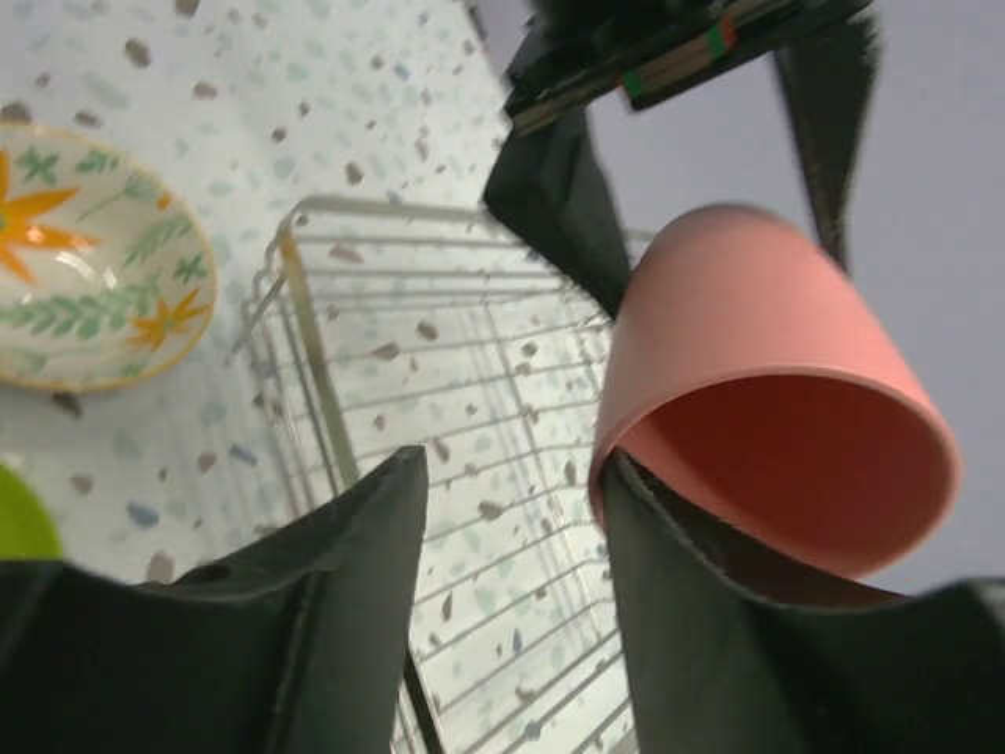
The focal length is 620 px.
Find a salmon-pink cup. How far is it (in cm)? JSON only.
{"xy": [759, 388], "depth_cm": 19.4}
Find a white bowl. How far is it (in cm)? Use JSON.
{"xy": [105, 258], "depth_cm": 30.5}
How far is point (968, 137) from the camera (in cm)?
44.4
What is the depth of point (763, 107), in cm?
52.5
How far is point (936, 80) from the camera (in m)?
0.45
